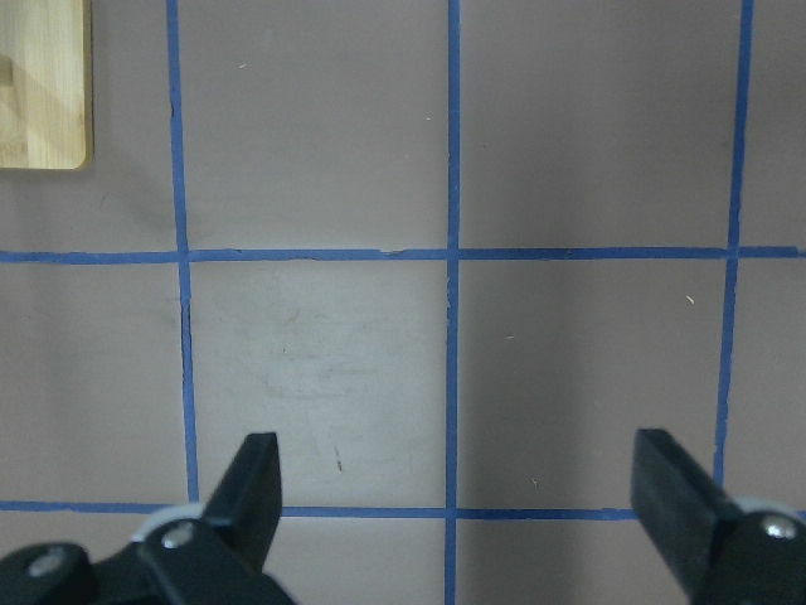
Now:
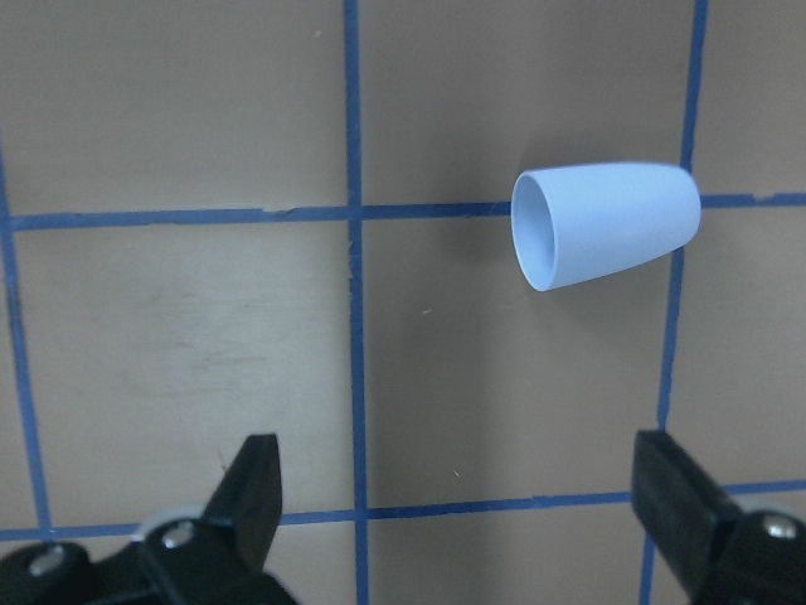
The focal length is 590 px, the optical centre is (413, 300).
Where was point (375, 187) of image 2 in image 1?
[471, 234]
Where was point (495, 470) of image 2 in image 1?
[567, 481]
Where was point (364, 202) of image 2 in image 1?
[461, 246]
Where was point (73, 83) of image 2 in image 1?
[248, 153]
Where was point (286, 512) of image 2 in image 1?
[385, 506]
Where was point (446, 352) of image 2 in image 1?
[526, 372]
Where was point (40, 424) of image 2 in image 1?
[196, 416]
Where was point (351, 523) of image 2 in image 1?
[442, 521]
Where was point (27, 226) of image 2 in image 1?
[200, 258]
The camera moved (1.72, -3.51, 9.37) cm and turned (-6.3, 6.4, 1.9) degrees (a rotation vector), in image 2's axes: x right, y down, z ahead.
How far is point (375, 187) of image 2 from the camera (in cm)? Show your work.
In image 1: (471, 234)
Lens distortion: small
Corrected for the turn = (471, 234) rotated by (6.3, -6.4, -1.9) degrees = (402, 167)
Disparity in x = 402 − 375 = 27 px
Pixels from centre = 402 − 413 = -11 px
Depth = (focal length × move right − pixels from centre × move ahead) / disparity = (590 × 1.72 − (-11) × 9.37) / 27 = (1014.8 − (-103.07)) / 27 = 1117.87 / 27 = 41.4 cm
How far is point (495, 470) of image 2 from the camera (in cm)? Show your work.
In image 1: (567, 481)
Lens distortion: small
Corrected for the turn = (567, 481) rotated by (6.3, -6.4, -1.9) degrees = (500, 405)
Disparity in y = 405 − 470 = -65 px
Pixels from centre = 405 − 300 = 105 px
Depth = (focal length × move down − pixels from centre × move ahead) / disparity = (590 × (-3.51) − 105 × 9.37) / (-65) = (-2070.9 − 983.85) / (-65) = -3054.75 / (-65) = 47.0 cm
